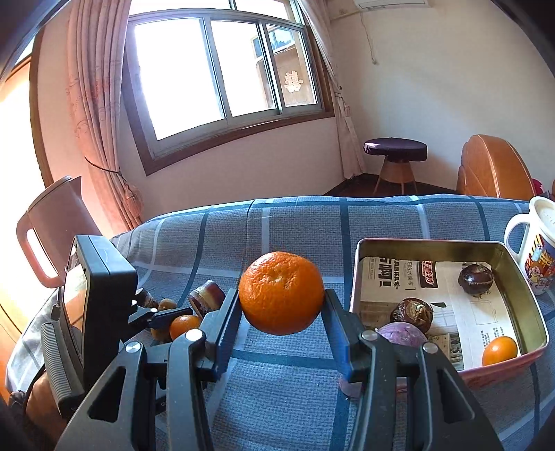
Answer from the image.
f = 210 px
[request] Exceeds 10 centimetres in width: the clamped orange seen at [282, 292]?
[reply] no
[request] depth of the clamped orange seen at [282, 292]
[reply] 99 millimetres
